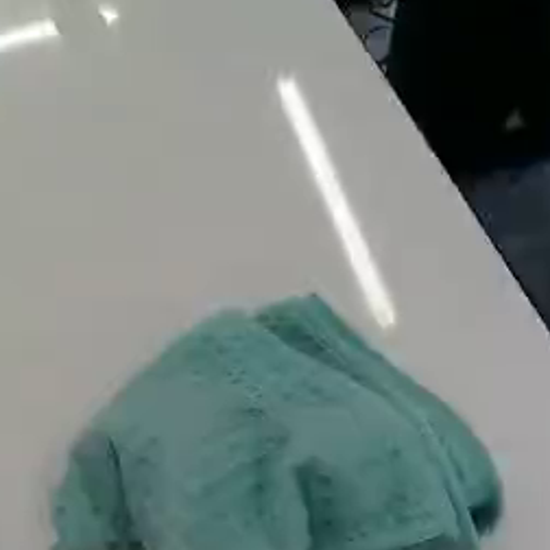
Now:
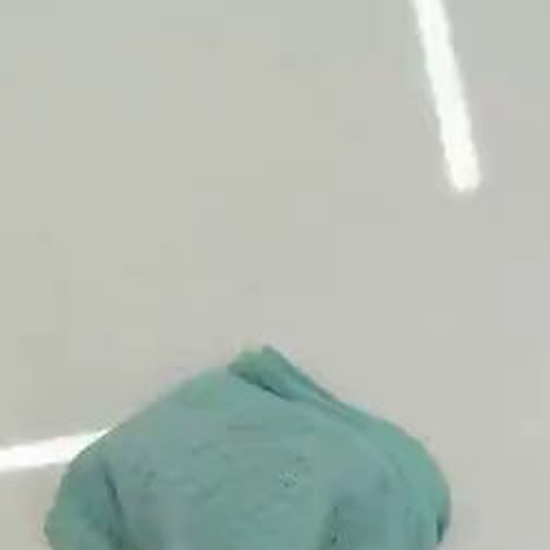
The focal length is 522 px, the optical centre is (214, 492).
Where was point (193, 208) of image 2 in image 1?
[40, 310]
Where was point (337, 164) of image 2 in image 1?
[191, 260]
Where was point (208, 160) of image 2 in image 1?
[57, 265]
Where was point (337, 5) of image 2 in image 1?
[183, 128]
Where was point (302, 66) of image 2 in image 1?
[152, 179]
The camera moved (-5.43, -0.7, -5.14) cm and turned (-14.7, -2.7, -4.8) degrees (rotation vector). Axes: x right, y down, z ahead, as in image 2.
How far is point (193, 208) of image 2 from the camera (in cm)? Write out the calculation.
Match in image 1: (40, 310)
Lens distortion: small
Corrected for the turn = (40, 310) rotated by (14.7, 2.7, 4.8) degrees = (68, 130)
Parallax in x = 68 - 193 = -125 px
Pixels from centre = 68 - 214 = -146 px
Depth = (focal length * move right - pixels from centre * move ahead) / parallax = (522 * (-5.43) - (-146) * (-5.14)) / (-125) = (-2834.46 - 750.44) / (-125) = -3584.9 / (-125) = 28.7 cm
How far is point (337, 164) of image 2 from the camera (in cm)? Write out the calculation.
Match in image 1: (191, 260)
Lens distortion: small
Corrected for the turn = (191, 260) rotated by (14.7, 2.7, 4.8) degrees = (243, 74)
Parallax in x = 243 - 337 = -94 px
Pixels from centre = 243 - 214 = 29 px
Depth = (focal length * move right - pixels from centre * move ahead) / parallax = (522 * (-5.43) - 29 * (-5.14)) / (-94) = (-2834.46 - (-149.06)) / (-94) = -2685.4 / (-94) = 28.6 cm
